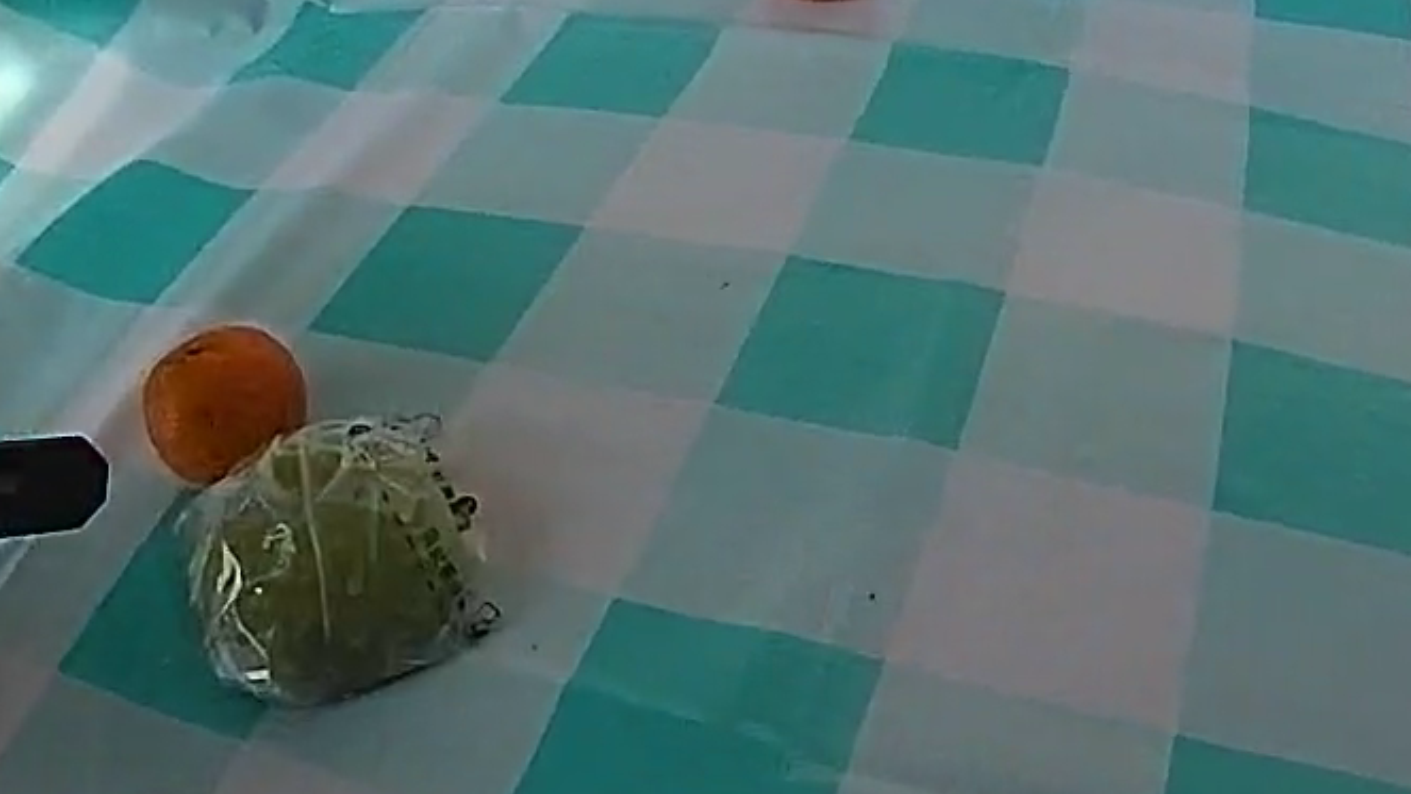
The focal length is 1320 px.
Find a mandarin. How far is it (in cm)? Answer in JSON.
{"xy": [216, 392], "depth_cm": 27.7}
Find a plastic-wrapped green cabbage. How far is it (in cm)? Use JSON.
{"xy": [335, 573], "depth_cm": 23.7}
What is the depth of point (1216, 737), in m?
0.223
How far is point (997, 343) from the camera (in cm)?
29.5
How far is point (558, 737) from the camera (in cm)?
24.2
